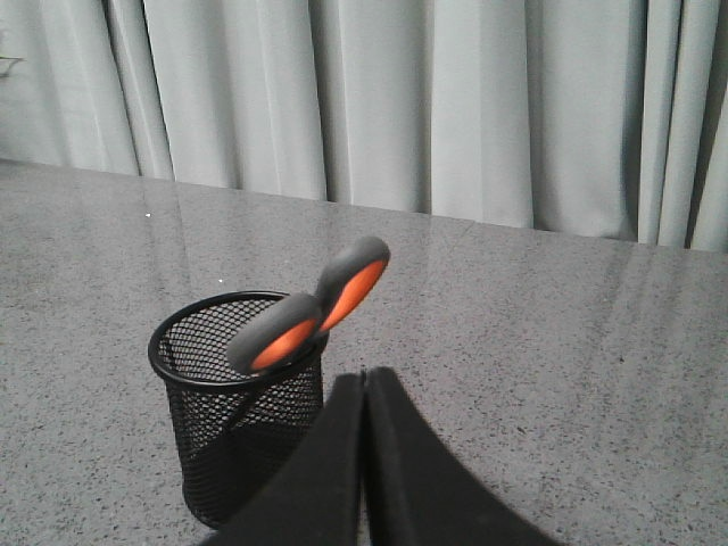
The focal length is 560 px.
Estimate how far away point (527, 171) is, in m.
0.657
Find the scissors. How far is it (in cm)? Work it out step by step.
Location: (266, 346)
Opposite edges: (235, 369), (389, 252)
Apparent span = √((389 − 235)² + (369 − 252)²) = 193 px
Physical span ≈ 7.3 cm
Depth = focal length × physical span ÷ apparent span = 560 × 7.3 ÷ 193 = 21.2 cm
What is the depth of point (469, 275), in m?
0.554
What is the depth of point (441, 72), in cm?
64.3
